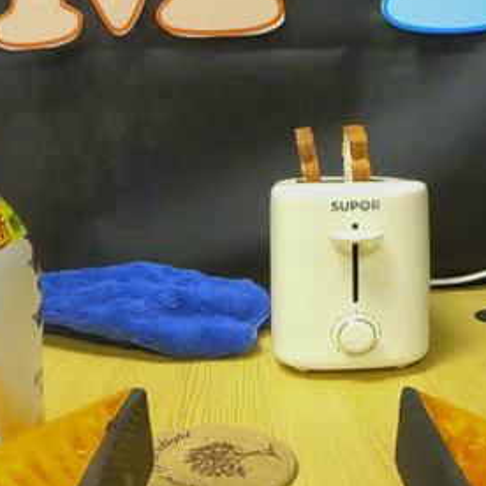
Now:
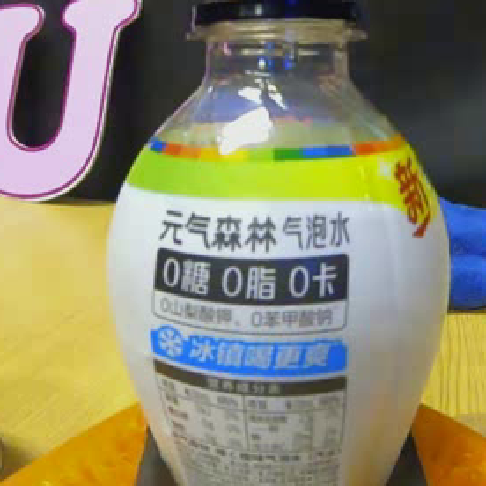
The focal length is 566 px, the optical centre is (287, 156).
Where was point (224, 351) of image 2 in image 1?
out of view
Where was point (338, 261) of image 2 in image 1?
out of view
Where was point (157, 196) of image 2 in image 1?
out of view
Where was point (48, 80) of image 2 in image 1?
out of view
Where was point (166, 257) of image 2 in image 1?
out of view
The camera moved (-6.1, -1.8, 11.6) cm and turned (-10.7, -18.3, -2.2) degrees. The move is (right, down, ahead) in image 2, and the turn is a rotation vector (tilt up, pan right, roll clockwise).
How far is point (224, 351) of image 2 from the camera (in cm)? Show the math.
Same point in image 1: out of view, so can't triangulate
Estimated depth ≈ 8.8 cm
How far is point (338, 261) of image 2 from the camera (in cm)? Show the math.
Same point in image 1: out of view, so can't triangulate
Estimated depth ≈ 8.8 cm
